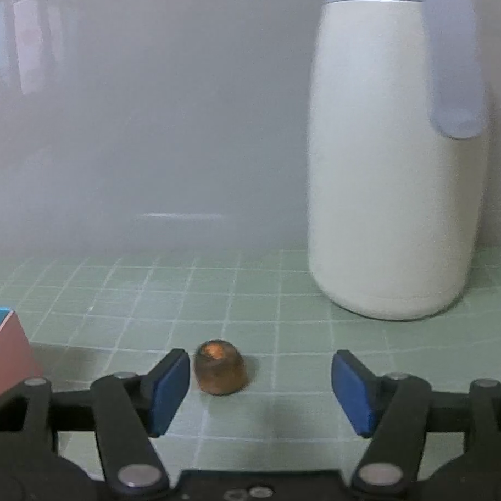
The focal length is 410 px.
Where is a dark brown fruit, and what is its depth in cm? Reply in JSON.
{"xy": [221, 372], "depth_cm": 22.3}
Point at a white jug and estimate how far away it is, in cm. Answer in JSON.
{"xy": [397, 134], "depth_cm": 21.8}
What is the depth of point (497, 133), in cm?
33.0
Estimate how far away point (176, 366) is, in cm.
11.5
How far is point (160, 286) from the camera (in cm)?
33.8
